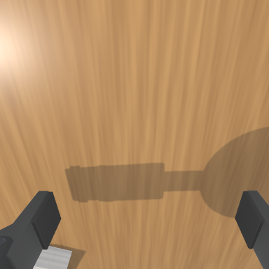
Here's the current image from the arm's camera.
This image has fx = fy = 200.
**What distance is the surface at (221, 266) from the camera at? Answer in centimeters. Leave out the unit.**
16.8

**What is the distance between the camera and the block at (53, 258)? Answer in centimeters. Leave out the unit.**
14.9

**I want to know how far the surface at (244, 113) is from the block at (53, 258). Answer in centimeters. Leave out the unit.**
16.2

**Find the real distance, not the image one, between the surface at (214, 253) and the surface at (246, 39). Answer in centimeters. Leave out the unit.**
16.0

